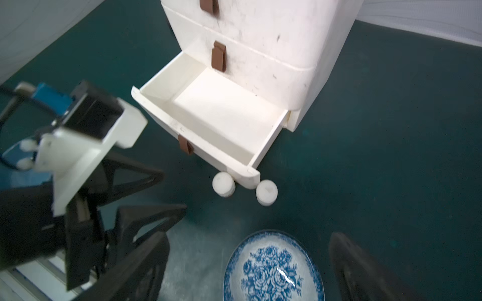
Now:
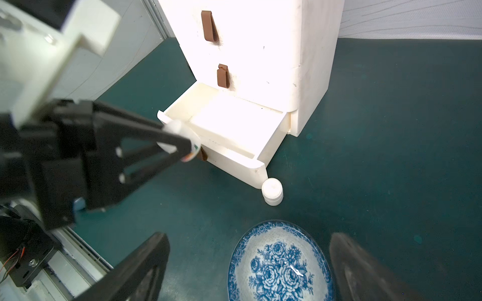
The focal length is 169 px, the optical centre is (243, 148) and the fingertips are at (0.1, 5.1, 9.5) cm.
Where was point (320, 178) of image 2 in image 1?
[313, 180]
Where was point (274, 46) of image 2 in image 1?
[291, 38]
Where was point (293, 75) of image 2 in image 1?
[306, 75]
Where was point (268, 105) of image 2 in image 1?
[270, 98]
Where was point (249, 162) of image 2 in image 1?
[244, 170]
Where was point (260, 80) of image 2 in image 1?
[264, 72]
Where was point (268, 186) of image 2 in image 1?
[263, 189]
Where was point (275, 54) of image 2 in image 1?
[289, 48]
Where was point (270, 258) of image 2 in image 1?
[262, 261]
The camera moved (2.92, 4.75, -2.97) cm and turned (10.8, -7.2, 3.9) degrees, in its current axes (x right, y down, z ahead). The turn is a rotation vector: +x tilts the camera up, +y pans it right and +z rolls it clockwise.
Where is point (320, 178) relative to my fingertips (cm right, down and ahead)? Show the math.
Match in image 1: (313, 180)
Lens distortion: small
Without the rotation = (313, 180) rotated by (-10.8, 7.2, -3.9) degrees = (348, 212)
Parallax in y = 212 - 178 = 34 px
Pixels from centre = 212 - 148 = 64 px
Depth = (focal length · move down - pixels from centre · move ahead) / parallax = (169 · 4.75 - 64 · (-2.97)) / 34 = (802.75 - (-190.08)) / 34 = 992.83 / 34 = 29.2 cm
Right of the camera ≈ 13.3 cm
Down from the camera ≈ 4.9 cm
Offset = (right, down, depth) - fingertips = (13.3, 4.9, 29.2) - (0.1, 5.1, 9.5) = (13.2, -0.2, 19.7) cm
Would the fingertips close on that exact spot? no
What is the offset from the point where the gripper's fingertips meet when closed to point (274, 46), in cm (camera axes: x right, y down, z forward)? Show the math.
Match in image 1: (291, 38)
Lens distortion: small
Without the rotation = (291, 38) rotated by (-10.8, 7.2, -3.9) degrees = (303, 72)
Parallax in x = 303 - 274 = 29 px
Pixels from centre = 303 - 243 = 60 px
Depth = (focal length · move right - pixels from centre · move ahead) / parallax = (169 · 2.92 - 60 · (-2.97)) / 29 = (493.48 - (-178.2)) / 29 = 671.68 / 29 = 23.2 cm
Right of the camera ≈ 4.3 cm
Down from the camera ≈ -13.1 cm
Offset = (right, down, depth) - fingertips = (4.3, -13.1, 23.2) - (0.1, 5.1, 9.5) = (4.2, -18.2, 13.7) cm
Would the fingertips close on that exact spot? no
